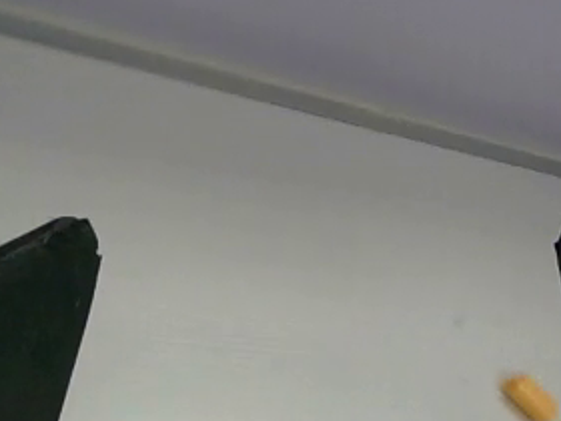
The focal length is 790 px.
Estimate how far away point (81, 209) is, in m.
0.552
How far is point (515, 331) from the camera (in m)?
0.679
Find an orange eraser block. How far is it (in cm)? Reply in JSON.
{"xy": [535, 403], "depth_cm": 62.0}
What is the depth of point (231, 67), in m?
0.721
